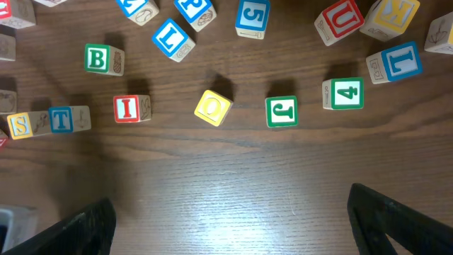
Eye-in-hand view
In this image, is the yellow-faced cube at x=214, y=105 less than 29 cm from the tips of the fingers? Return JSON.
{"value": true}
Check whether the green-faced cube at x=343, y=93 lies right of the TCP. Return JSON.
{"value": true}
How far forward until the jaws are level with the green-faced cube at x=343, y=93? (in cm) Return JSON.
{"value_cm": 14.1}
